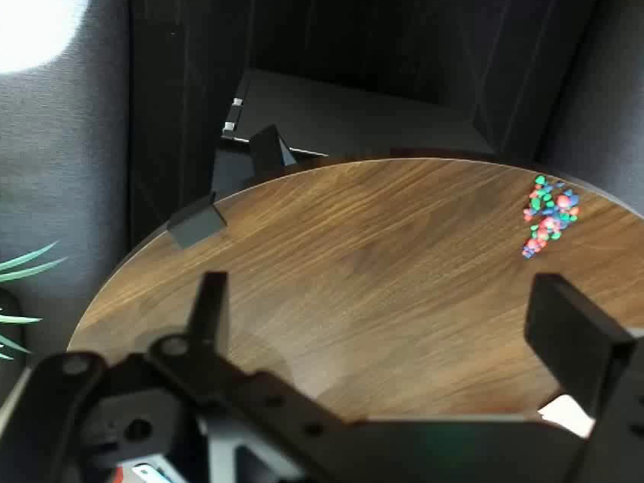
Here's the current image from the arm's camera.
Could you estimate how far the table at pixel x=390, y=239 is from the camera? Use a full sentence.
The distance between the camera and the table at pixel x=390, y=239 comes out to 51.9 cm.
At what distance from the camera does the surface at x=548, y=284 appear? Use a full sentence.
The picture puts the surface at x=548, y=284 at a depth of 15.4 cm.
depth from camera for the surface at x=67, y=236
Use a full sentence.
The distance from the camera to the surface at x=67, y=236 is 114.2 cm.
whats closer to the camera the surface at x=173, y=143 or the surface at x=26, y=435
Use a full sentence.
Of the surface at x=173, y=143 and the surface at x=26, y=435, nearest the camera position is the surface at x=26, y=435.
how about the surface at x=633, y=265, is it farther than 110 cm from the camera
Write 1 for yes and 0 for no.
0
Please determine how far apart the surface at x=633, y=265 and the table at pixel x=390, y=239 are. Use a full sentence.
From the surface at x=633, y=265 to the table at pixel x=390, y=239 it is 23.8 cm.
